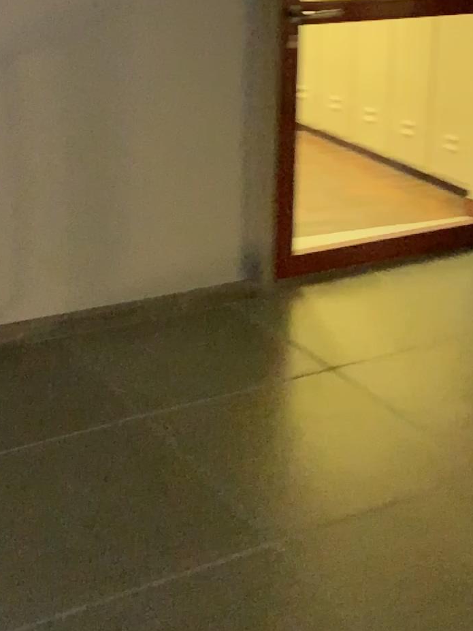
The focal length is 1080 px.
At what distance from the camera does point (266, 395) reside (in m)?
3.39

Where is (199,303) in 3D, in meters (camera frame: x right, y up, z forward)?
(-0.14, 0.05, 4.04)

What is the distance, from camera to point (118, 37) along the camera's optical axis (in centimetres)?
354

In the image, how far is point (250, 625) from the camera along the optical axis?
2.38 m

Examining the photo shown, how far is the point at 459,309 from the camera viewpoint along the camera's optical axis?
4.04m

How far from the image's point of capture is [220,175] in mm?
3942

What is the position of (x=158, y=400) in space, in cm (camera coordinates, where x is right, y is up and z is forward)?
(-24, -26, 335)

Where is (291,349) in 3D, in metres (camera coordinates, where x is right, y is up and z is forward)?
(0.19, -0.11, 3.71)

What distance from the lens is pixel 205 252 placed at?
4.03 meters

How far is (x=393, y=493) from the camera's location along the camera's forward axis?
9.40 feet

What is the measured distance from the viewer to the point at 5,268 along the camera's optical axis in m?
3.64

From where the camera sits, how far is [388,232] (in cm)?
466
